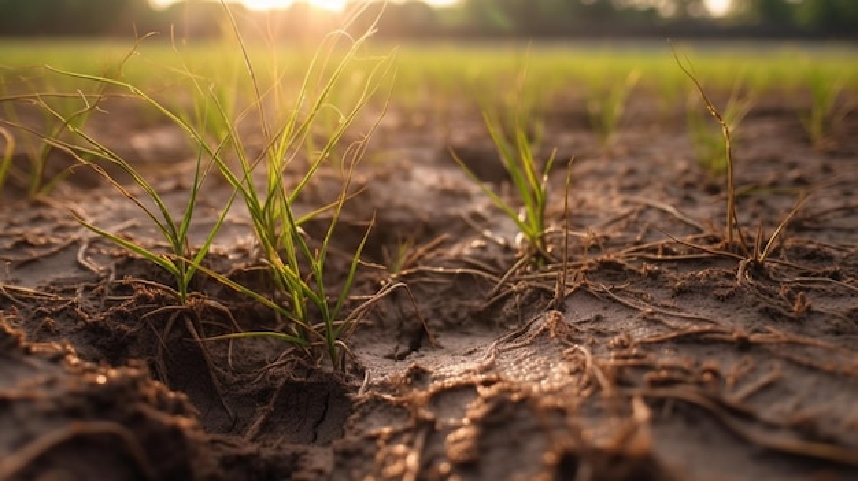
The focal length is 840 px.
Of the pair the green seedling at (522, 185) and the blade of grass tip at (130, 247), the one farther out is the green seedling.
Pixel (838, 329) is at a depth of 17.9 inches.
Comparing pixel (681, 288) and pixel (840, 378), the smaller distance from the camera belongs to pixel (840, 378).
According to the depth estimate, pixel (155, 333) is 19.3 inches from the camera.
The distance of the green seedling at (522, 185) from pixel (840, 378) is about 9.6 inches.
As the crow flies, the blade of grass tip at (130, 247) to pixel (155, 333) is 2.1 inches.
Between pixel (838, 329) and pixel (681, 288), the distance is 3.5 inches.
